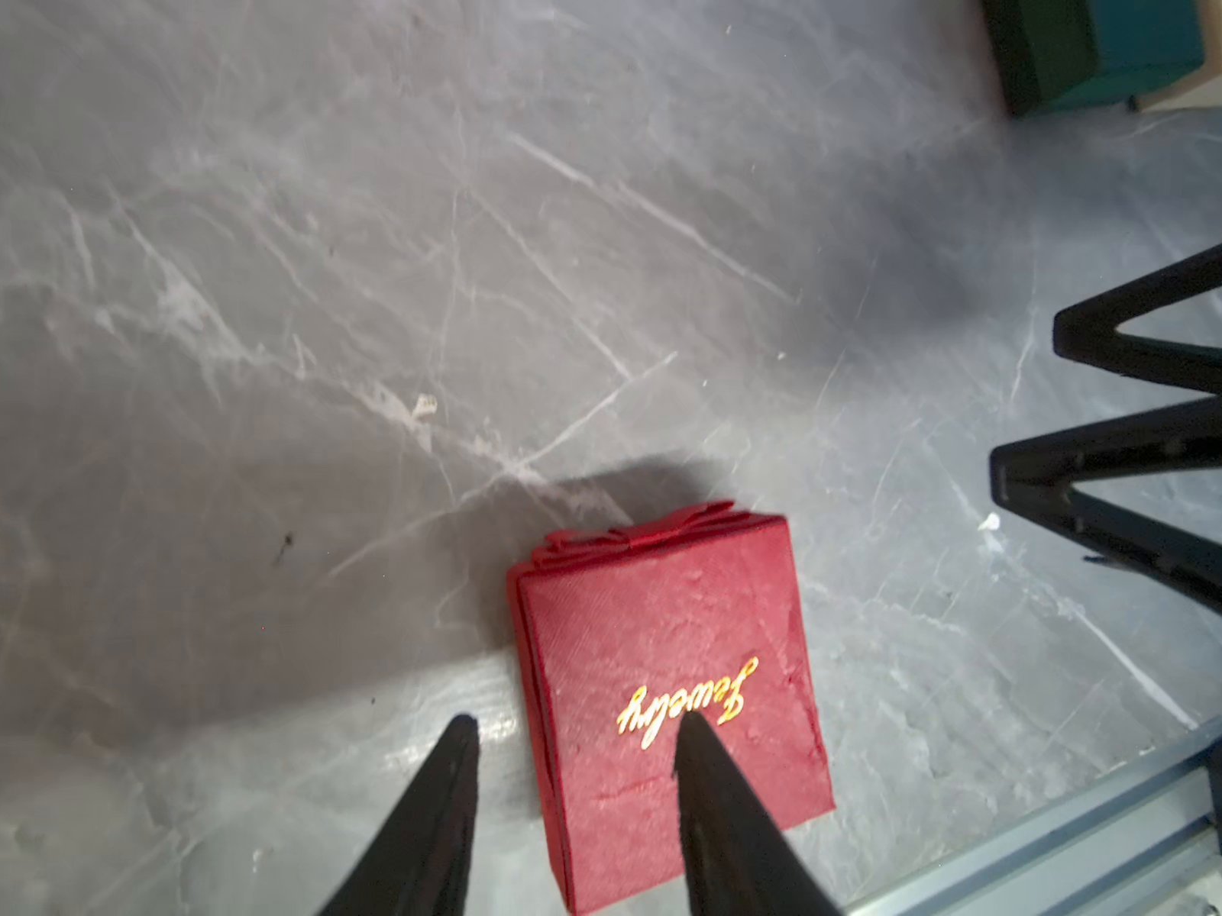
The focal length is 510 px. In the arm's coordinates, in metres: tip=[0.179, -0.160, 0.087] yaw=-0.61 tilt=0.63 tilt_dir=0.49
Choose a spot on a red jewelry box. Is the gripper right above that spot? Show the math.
Red jewelry box: at (654, 612)
Spot straight below the gripper: (530, 666)
Offset right in the picture ≈ 0.034 m
Offset up in the picture ≈ 0.011 m
Picture right, in the arm's axes = (cos(yaw), sin(yaw)) = (cos(-0.61), sin(-0.61)) = (0.820, -0.573)
Picture up, in the arm's axes = (-sin(yaw), cos(yaw)) = (0.573, 0.820)
Move = offset right × picture right + offset up × picture up = 0.034 × (0.820, -0.573) + 0.011 × (0.573, 0.820) = (0.034, -0.010) m
New position = tip + move = (0.179, -0.160) + (0.034, -0.010) = (0.213, -0.170) m
Distance to move = √(0.034² + (-0.010)²) = 0.035 m
Lined up (within 0.02 m)? 0.035 ≥ 0.02, so no
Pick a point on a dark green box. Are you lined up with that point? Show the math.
Dark green box: at (1082, 52)
Spot straight below the gripper: (530, 666)
Offset right in the picture ≈ 0.234 m
Offset up in the picture ≈ 0.216 m
Picture right, in the arm's axes = (cos(yaw), sin(yaw)) = (cos(-0.61), sin(-0.61)) = (0.820, -0.573)
Picture up, in the arm's axes = (-sin(yaw), cos(yaw)) = (0.573, 0.820)
Move = offset right × picture right + offset up × picture up = 0.234 × (0.820, -0.573) + 0.216 × (0.573, 0.820) = (0.316, 0.043) m
New position = tip + move = (0.179, -0.160) + (0.316, 0.043) = (0.495, -0.117) m
Distance to move = √(0.316² + 0.043²) = 0.319 m
Lined up (within 0.02 m)? 0.319 ≥ 0.02, so no
